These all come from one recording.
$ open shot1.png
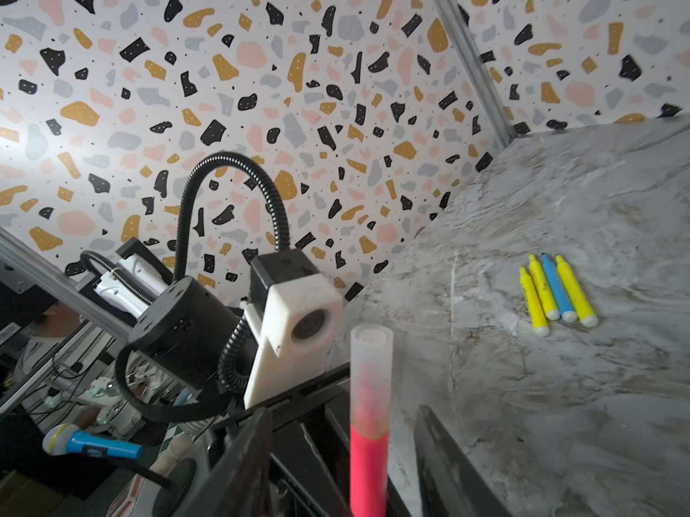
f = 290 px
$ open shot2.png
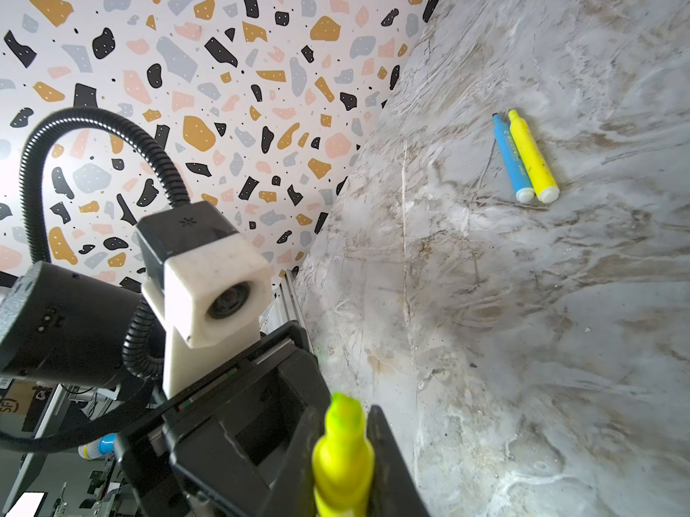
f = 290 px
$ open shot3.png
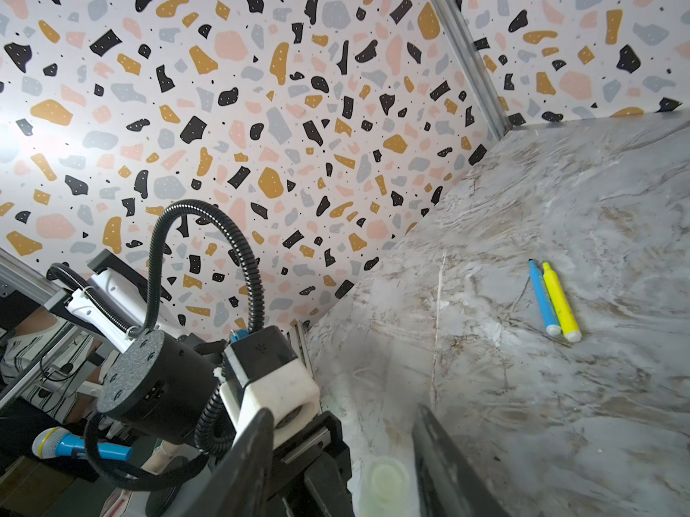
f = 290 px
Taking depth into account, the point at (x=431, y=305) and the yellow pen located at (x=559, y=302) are 19.2 centimeters apart.
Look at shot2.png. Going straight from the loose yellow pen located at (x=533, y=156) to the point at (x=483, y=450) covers 23.9 centimeters.
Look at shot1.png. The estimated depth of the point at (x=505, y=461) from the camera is 30.9 centimeters.
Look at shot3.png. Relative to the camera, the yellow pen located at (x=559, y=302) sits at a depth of 35.9 centimeters.
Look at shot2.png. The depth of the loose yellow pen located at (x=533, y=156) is 26.5 centimeters.
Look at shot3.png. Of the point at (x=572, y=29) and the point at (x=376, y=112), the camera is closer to the point at (x=572, y=29).
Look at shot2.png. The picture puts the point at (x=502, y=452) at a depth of 21.9 centimeters.
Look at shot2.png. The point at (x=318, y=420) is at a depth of 8.4 centimeters.
